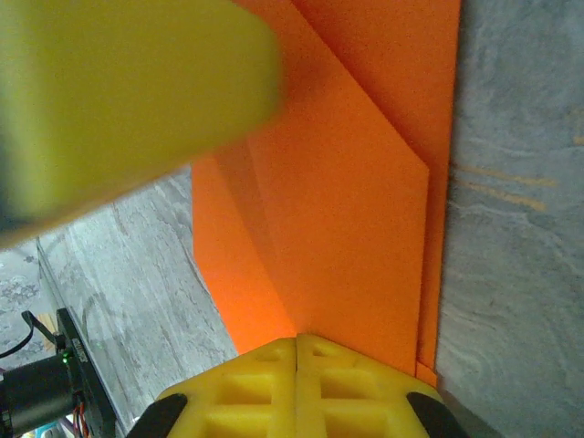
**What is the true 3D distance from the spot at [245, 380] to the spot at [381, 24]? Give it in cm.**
7.4 cm.

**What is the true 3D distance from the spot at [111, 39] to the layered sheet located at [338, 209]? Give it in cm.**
5.3 cm.

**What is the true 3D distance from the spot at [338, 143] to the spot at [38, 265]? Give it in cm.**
68.8 cm.

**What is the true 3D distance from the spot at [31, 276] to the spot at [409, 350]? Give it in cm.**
70.1 cm.

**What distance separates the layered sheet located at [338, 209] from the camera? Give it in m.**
0.079 m.

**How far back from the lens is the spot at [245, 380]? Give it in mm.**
72 mm.

